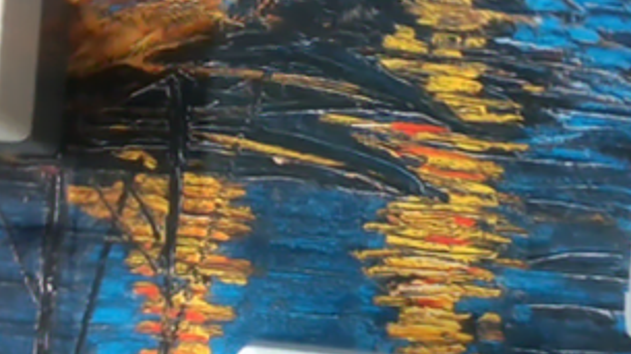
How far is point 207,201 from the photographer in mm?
413

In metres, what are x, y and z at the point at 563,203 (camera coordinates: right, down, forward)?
(0.110, 0.012, 0.409)

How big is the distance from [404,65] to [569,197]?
94 millimetres

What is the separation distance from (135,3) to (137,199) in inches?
3.51

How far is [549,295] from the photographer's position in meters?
0.404

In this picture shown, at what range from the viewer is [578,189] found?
410mm

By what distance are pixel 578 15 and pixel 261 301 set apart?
191mm

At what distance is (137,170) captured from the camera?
41.5cm

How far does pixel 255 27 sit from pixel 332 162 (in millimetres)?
71

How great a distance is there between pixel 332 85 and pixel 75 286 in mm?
142

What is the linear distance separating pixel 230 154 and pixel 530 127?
13.4cm

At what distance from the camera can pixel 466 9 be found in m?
0.422

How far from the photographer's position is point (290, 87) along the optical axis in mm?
419

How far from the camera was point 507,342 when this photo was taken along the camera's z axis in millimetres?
402

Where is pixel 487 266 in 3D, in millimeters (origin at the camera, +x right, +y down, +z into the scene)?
(75, 39, 407)

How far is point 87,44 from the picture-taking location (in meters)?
0.423

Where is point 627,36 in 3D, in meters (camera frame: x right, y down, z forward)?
(0.141, -0.064, 0.418)

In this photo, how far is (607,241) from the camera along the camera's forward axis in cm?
40.7
